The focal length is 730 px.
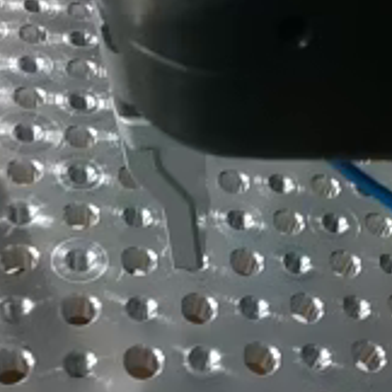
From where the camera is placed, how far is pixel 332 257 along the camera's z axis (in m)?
0.202

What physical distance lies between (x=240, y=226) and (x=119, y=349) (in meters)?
0.051

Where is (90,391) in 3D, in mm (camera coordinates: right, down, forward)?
(-23, 43, 166)

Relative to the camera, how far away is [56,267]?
0.185 meters

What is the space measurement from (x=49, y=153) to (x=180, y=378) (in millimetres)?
75

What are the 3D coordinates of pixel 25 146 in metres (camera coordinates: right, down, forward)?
(-0.046, -0.013, 0.209)

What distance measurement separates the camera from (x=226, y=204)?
0.207 meters

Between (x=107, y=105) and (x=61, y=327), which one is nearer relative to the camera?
(x=61, y=327)

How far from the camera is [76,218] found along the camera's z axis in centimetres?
19.7

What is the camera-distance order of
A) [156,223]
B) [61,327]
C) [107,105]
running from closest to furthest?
[61,327] < [156,223] < [107,105]

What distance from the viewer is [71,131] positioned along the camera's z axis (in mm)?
216

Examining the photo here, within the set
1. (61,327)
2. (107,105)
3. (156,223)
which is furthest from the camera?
(107,105)

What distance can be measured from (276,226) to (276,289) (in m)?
0.022

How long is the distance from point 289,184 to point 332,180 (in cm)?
1.4

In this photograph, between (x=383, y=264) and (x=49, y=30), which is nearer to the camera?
(x=383, y=264)

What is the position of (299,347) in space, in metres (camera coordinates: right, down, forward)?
(0.025, 0.038, 0.181)

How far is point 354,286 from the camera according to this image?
0.642ft

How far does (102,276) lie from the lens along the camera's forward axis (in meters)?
0.185

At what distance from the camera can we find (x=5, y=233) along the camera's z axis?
0.189 meters

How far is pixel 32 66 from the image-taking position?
0.231 metres

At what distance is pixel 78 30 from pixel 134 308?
10.3 cm
